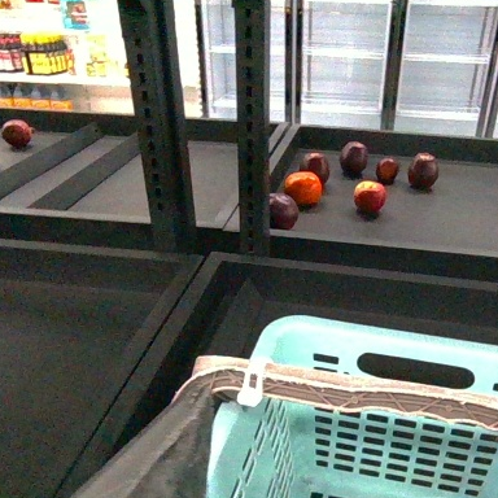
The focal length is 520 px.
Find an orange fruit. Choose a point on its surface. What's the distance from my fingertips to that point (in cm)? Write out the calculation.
Where the fingertips would meet: at (355, 400), depth ≈ 10.2 cm
Orange fruit: at (302, 186), depth ≈ 118.3 cm
Ahead = object depth - fingertip depth = 118.3 - 10.2 = 108.1 cm
Right of the fingertips ≈ -2.5 cm
Down from the fingertips ≈ -26.1 cm
Straight-line distance = √(ahead² + right² + down²) = √(108.1² + (-2.5)² + (-26.1)²) = 111.2 cm
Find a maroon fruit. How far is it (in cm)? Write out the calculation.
Position in the image: (354, 153)
Edges: (354, 142), (354, 177)
Size in the image = 177 - 142 = 35 px
True size ≈ 9.5 cm
Depth = focal length · true size / size in the image = 520 · 9.5 / 35 = 141.1 cm
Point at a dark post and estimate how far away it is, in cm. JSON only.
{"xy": [250, 77], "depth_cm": 68.3}
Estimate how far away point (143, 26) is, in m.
0.681
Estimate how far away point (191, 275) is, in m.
0.797
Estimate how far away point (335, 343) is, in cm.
47.4
